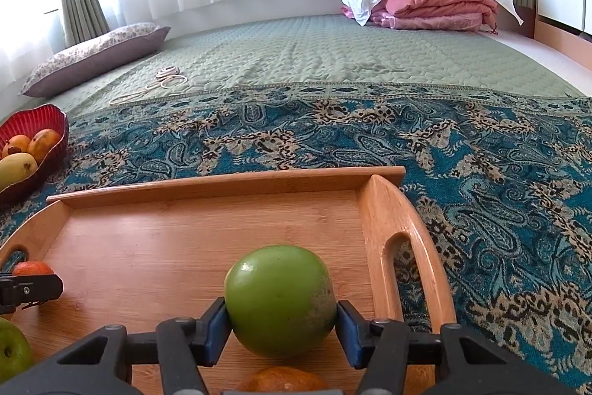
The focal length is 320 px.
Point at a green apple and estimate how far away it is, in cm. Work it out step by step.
Location: (281, 299)
Edges: (264, 246), (297, 355)
Apparent size = sqrt((297 - 264)^2 + (355 - 246)^2) = 114 px
Actual size: about 4.7 cm
Distance = focal length * actual size / apparent size = 320 * 4.7 / 114 = 13.2 cm
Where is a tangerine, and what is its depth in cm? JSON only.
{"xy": [32, 268], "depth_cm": 18.4}
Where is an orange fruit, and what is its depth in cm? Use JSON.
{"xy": [283, 380], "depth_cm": 12.0}
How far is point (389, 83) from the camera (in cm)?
48.5
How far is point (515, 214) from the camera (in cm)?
23.2
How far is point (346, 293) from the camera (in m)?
0.197
